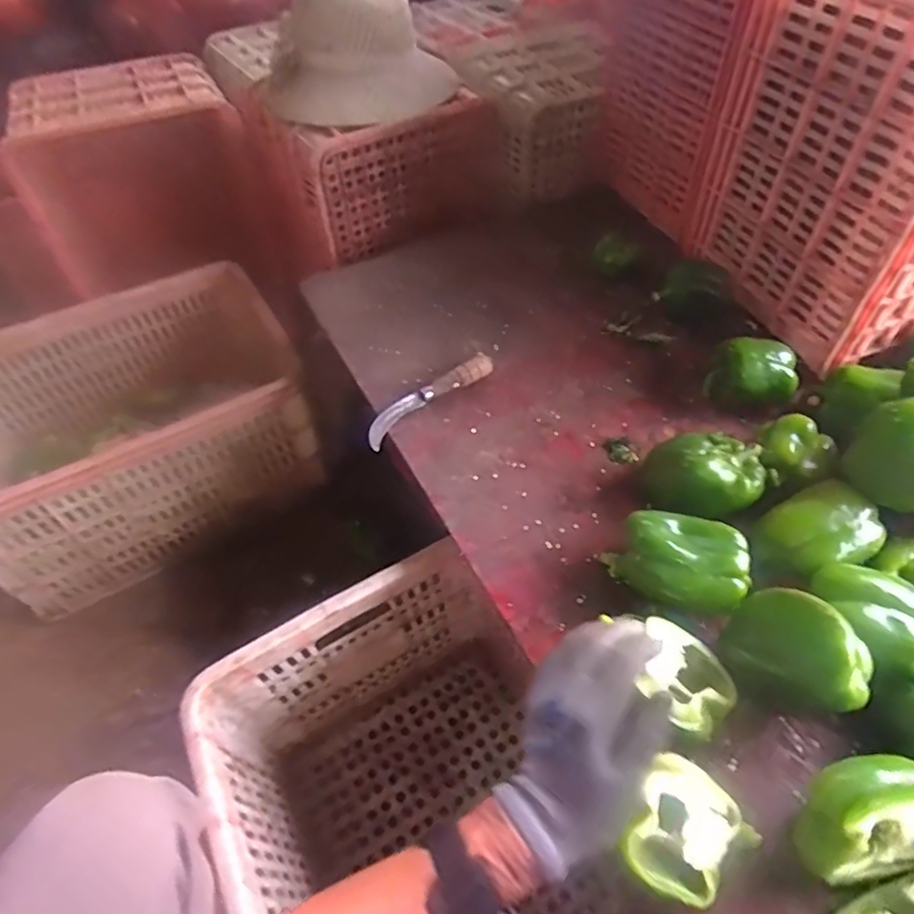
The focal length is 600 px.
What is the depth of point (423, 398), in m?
0.750
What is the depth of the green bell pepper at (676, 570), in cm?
55.6
